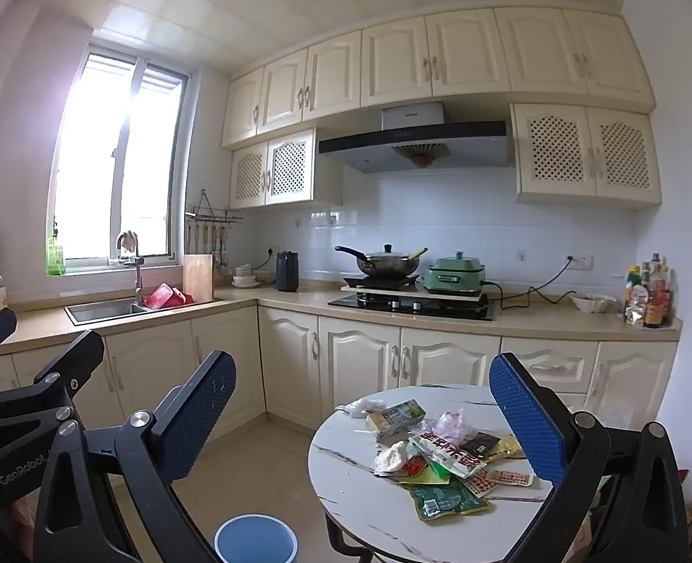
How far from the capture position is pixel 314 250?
6.939ft

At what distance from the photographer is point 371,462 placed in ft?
1.555

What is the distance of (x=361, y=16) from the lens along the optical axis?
3.942 feet

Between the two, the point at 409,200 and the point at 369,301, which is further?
the point at 409,200

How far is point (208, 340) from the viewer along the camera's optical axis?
133.5 centimetres

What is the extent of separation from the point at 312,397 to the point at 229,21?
218.1cm

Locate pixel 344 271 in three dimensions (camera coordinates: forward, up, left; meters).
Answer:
(2.006, 0.065, 0.013)

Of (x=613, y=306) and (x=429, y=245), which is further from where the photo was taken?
(x=429, y=245)

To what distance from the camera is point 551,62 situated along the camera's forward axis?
84.1 centimetres

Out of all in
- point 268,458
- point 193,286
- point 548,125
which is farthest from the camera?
point 193,286

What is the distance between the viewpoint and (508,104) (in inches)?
42.97

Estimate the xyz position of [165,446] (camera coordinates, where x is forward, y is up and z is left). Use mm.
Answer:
(67, -48, 53)

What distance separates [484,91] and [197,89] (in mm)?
1861

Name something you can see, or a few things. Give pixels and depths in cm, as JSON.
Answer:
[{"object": "round tabletop", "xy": [364, 502], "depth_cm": 37.6}]

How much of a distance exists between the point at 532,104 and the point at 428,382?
1.334m

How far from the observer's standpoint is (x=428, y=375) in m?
1.181

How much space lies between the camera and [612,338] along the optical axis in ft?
2.596

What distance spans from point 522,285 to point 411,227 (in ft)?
2.388
